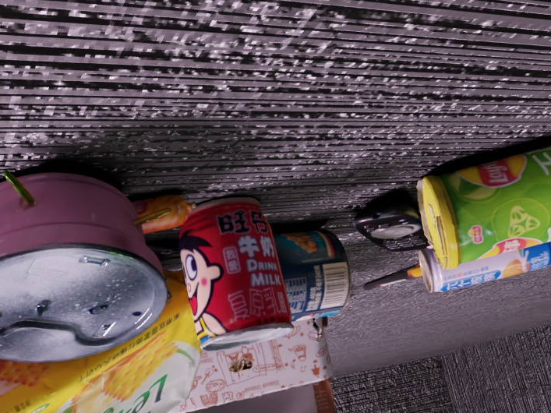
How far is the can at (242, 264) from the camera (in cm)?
49.4
